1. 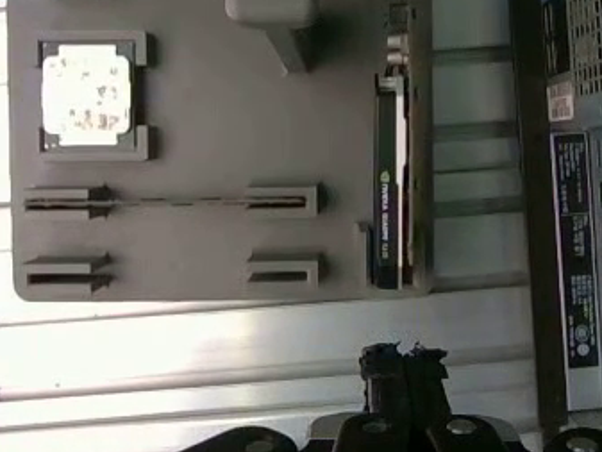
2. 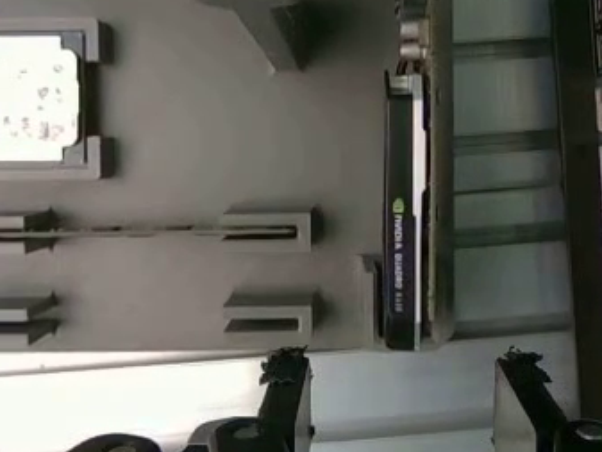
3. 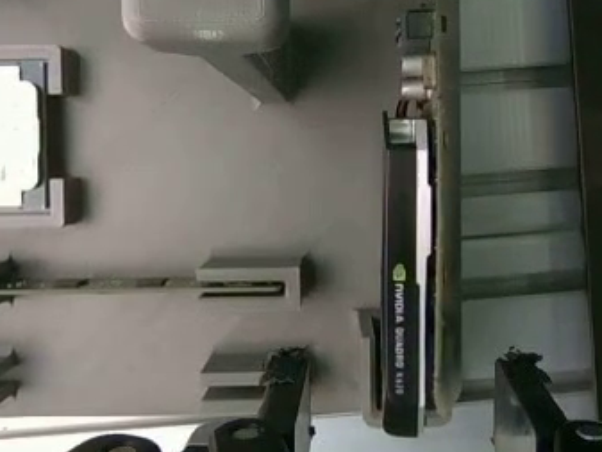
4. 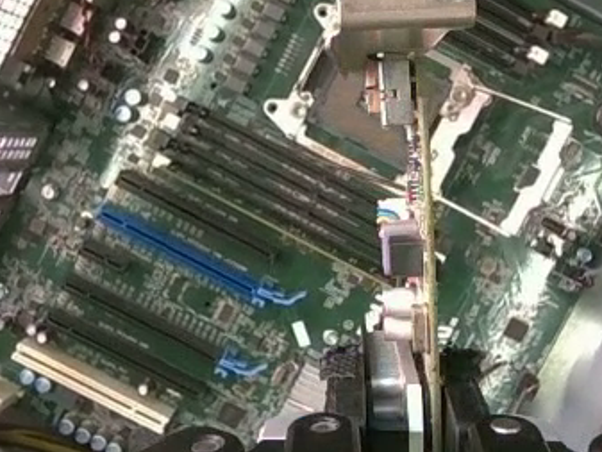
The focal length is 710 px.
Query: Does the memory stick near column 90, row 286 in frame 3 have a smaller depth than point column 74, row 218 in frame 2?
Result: Yes.
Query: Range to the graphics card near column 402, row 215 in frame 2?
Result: 22 centimetres.
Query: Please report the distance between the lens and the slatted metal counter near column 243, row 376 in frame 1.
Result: 39 centimetres.
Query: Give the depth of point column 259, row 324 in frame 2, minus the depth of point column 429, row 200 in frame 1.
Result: -8 centimetres.
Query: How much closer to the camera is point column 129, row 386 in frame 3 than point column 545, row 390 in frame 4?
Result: 11 centimetres.
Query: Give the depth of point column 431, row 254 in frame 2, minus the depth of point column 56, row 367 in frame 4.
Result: -15 centimetres.
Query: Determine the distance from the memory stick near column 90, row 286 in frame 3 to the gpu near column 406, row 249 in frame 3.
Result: 13 centimetres.
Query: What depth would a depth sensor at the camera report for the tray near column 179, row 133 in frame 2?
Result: 30 centimetres.
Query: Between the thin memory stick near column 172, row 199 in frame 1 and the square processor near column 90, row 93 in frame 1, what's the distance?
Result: 7 centimetres.
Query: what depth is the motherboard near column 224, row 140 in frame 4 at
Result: 36 centimetres.
